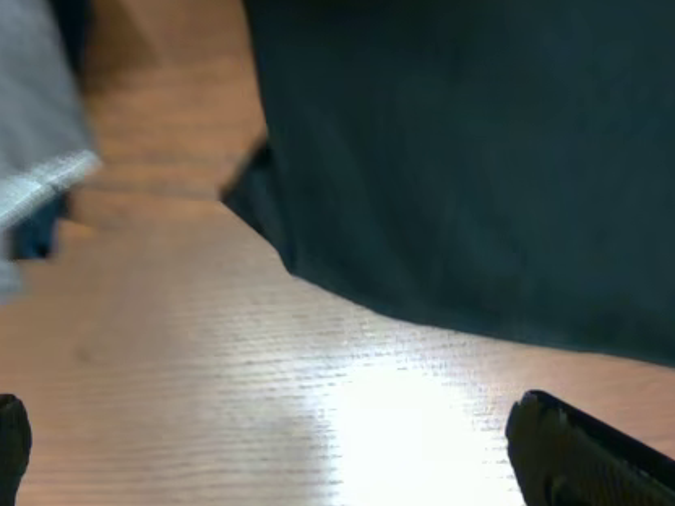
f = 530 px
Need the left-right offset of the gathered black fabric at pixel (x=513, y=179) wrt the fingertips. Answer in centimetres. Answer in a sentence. Measured sideways from the fingers, the position of the gathered black fabric at pixel (x=513, y=179) is 10.8 cm to the right.
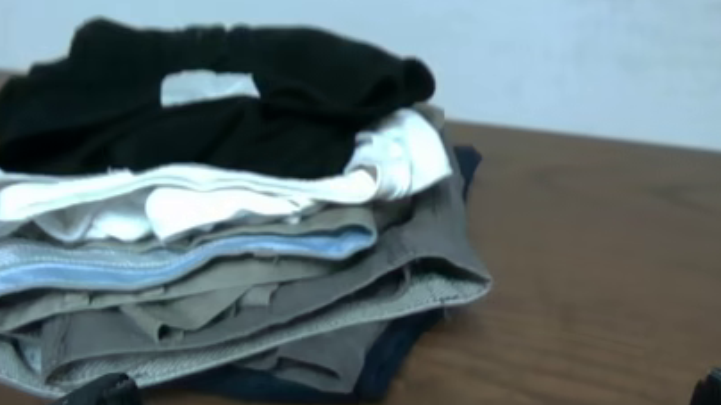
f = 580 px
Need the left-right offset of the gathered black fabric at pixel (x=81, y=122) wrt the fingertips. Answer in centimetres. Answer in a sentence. Measured sideways from the fingers, the position of the gathered black fabric at pixel (x=81, y=122) is 14.8 cm to the left.
